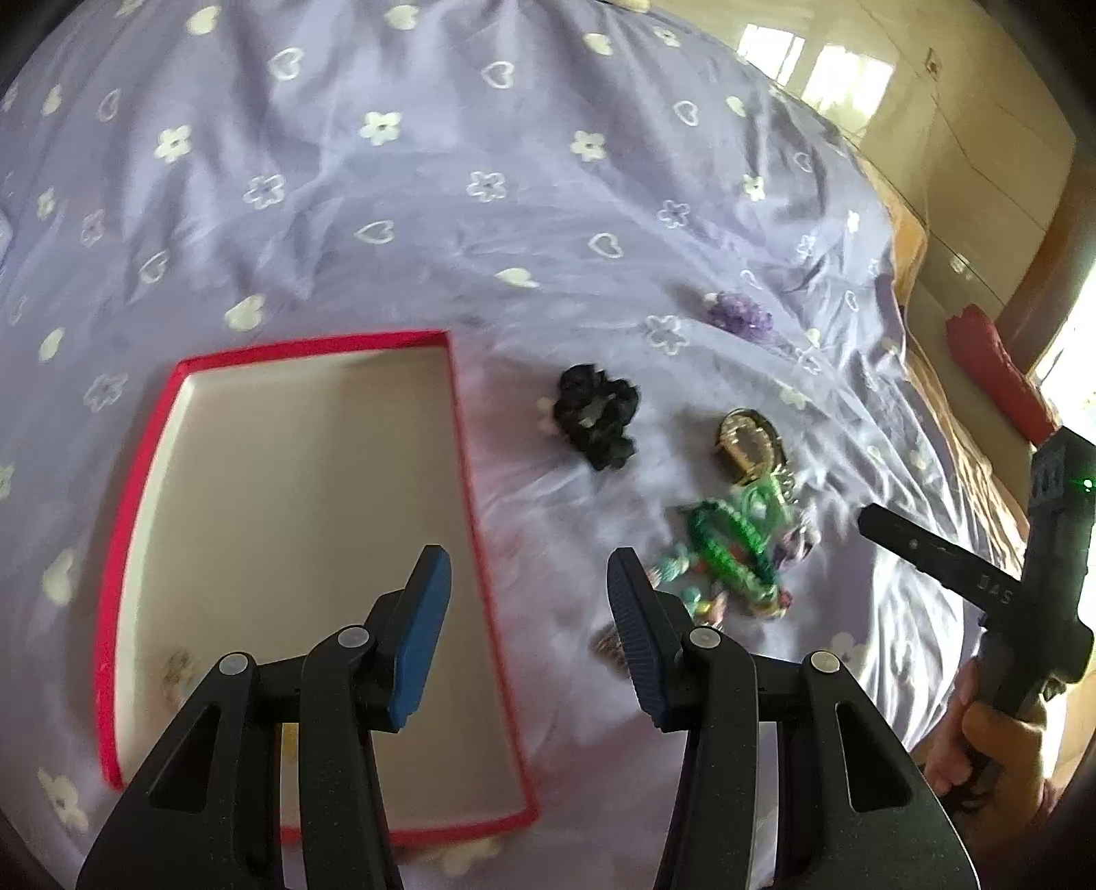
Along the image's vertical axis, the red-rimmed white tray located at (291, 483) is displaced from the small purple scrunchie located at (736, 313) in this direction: down.
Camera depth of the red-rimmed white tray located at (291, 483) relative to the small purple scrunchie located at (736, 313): closer.
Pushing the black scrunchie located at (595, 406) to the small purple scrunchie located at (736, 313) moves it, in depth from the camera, farther
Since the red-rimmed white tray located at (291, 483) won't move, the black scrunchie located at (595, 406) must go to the left in the image to meet it.
